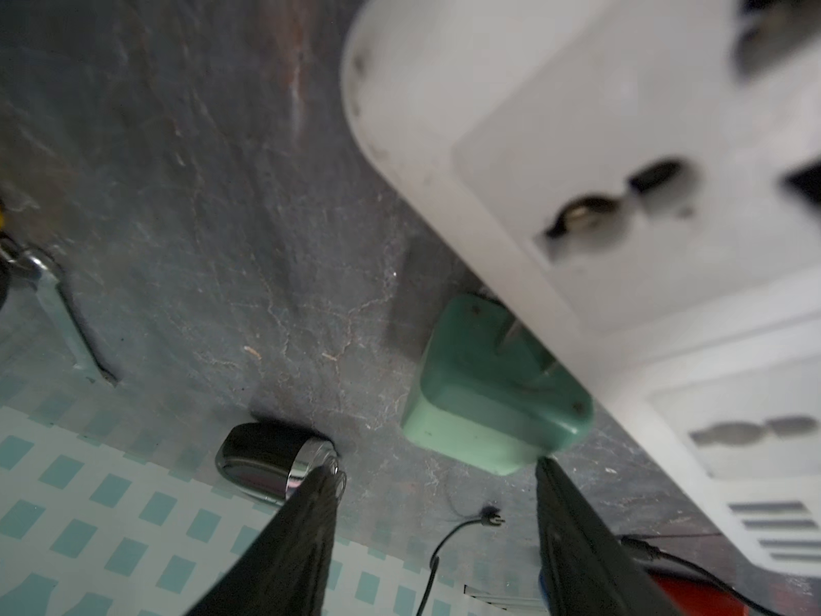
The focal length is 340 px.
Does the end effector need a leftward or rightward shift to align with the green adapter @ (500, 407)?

right

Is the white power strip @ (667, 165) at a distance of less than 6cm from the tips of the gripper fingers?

Nope.

